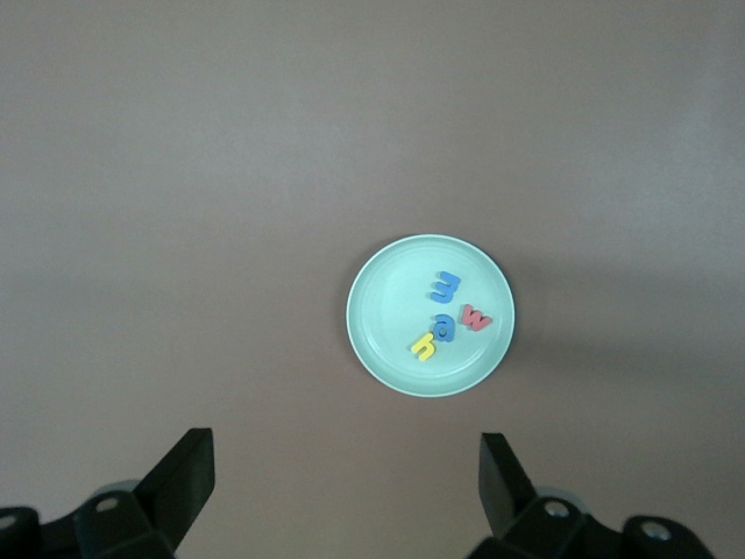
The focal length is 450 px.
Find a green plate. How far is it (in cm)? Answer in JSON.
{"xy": [391, 309], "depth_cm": 56.3}
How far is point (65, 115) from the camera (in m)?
0.559
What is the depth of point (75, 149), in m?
0.565
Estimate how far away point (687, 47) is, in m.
0.491
